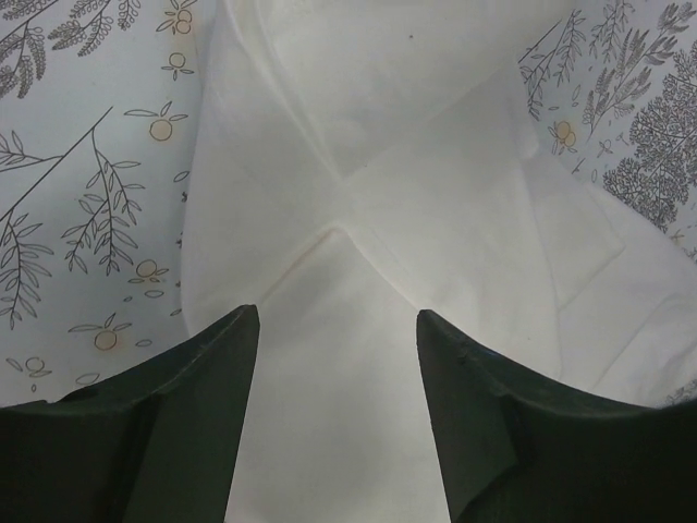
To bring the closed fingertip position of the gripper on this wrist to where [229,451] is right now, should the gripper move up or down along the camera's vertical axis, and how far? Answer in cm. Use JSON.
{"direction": "down", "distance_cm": 3.1}

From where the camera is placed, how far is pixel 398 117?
0.198m

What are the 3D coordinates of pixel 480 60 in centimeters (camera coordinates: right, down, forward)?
(6.9, -10.0, 20.7)

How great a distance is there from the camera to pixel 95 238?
16.5 cm

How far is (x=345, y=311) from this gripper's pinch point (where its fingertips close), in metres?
0.060

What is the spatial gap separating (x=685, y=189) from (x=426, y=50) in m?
0.219

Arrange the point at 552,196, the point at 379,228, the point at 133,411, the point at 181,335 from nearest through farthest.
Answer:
the point at 133,411
the point at 181,335
the point at 379,228
the point at 552,196

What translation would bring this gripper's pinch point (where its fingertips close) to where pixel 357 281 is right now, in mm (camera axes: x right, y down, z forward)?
(10, -10, 59)

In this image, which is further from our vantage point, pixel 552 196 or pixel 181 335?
pixel 552 196

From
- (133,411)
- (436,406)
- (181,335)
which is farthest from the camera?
(181,335)

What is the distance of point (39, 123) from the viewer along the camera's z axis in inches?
6.01

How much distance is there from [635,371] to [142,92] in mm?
335

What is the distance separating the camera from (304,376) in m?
0.208

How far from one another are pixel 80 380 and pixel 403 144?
0.574 ft

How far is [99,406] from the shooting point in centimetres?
6.4

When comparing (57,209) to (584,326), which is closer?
(57,209)

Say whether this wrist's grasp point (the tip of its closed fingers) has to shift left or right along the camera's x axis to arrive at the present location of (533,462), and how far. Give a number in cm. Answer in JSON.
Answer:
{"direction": "right", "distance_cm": 2.8}

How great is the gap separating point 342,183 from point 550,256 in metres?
0.137

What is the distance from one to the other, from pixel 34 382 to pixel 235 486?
10.1 cm

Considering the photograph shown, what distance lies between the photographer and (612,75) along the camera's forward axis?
24.4 cm

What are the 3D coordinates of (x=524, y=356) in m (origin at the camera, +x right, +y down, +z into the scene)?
(0.112, 0.055, 0.257)

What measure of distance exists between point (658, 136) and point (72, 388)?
0.350 meters

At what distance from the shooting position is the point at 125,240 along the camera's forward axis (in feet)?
0.556

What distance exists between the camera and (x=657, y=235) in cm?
26.6

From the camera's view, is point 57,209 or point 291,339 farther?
point 291,339

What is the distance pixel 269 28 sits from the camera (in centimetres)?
17.4

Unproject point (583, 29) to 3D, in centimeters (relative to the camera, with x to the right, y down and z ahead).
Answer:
(13.3, -12.8, 23.0)
